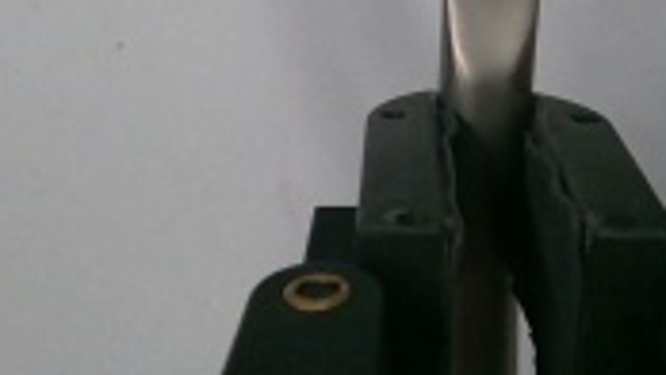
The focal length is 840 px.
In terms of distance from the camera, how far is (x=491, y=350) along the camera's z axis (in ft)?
0.31

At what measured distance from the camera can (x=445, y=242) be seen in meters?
0.07

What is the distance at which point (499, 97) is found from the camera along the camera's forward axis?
0.09 meters

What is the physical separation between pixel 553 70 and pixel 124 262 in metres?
0.09

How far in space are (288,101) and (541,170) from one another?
0.280ft

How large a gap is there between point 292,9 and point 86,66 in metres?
0.04

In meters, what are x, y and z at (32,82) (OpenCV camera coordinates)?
(-0.061, -0.022, 0.174)

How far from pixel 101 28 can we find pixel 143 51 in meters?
0.01

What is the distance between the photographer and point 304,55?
0.17 m

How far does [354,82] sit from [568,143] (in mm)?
81

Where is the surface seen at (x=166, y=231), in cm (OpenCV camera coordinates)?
(-3.1, 0.8, 16.3)

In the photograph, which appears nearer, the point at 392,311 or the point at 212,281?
the point at 392,311

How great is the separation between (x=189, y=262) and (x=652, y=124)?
9.0 cm

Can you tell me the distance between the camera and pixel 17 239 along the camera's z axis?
0.551 ft

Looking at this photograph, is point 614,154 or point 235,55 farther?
point 235,55

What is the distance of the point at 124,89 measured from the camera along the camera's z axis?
170 mm

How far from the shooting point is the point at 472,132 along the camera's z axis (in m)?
0.09

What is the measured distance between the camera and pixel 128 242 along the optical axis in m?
0.16

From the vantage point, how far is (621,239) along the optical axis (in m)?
0.07

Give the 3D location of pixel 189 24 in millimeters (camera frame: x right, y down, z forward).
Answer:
(-29, -33, 170)

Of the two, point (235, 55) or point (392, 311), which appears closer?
point (392, 311)
